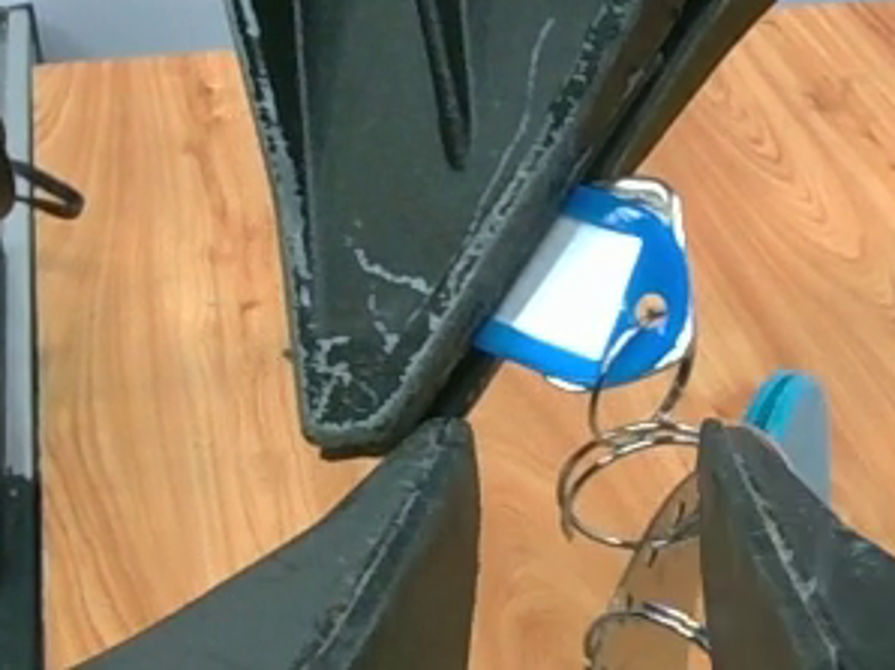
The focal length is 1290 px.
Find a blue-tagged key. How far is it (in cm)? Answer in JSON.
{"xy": [593, 322], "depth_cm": 14.6}
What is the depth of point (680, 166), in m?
0.685
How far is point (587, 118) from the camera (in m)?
0.141
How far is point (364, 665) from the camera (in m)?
0.082
